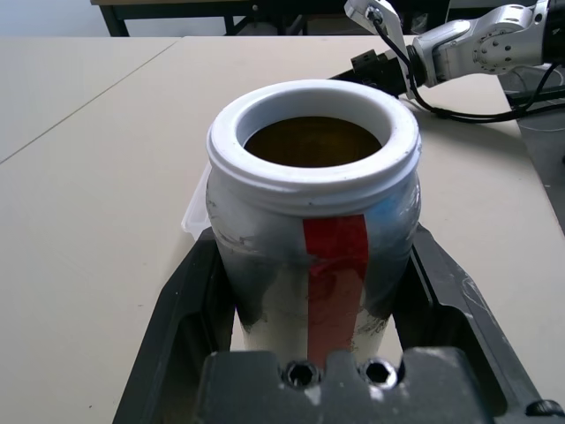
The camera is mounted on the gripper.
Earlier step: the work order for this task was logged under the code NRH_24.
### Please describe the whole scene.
A silvery container with a thick white rim and a red stripe sits between the black jaws of a gripper. Behind it is a pale table, with a white and grey robot arm and black cables at the upper right.

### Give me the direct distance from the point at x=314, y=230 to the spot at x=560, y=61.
386 millimeters

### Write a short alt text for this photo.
A robot gripper's view of a container held between its black jaws above a pale tabletop.

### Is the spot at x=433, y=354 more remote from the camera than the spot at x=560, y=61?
no

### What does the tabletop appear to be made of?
Possibly wood or laminate

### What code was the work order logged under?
NRH_24

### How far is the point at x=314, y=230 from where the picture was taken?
66 millimeters

